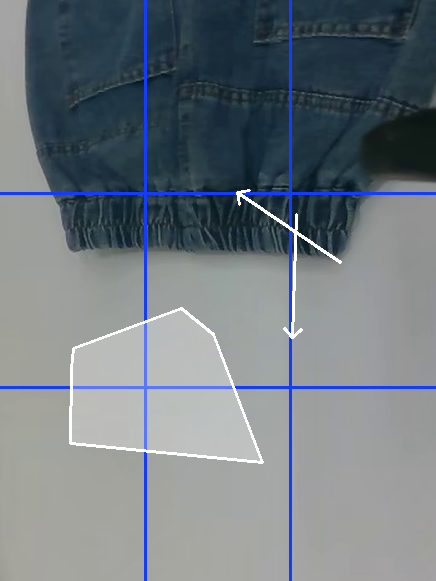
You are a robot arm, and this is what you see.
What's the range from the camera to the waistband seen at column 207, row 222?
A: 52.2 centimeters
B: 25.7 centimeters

A

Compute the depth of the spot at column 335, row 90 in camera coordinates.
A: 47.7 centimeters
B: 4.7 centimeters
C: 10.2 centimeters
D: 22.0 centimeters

A

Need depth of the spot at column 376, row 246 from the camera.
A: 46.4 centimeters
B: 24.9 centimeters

A

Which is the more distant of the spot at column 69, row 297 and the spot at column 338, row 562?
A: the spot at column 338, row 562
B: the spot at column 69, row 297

B

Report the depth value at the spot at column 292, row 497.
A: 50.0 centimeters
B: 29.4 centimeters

A

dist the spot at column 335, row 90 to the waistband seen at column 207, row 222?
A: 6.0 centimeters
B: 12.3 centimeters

B

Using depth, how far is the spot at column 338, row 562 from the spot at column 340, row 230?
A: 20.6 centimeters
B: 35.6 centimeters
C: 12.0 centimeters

A

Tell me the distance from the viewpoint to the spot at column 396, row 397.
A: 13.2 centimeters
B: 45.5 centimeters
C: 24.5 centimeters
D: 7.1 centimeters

B

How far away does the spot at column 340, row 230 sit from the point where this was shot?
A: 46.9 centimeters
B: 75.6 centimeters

A

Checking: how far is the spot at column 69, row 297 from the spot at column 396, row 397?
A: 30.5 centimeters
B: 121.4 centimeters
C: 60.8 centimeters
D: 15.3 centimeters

A

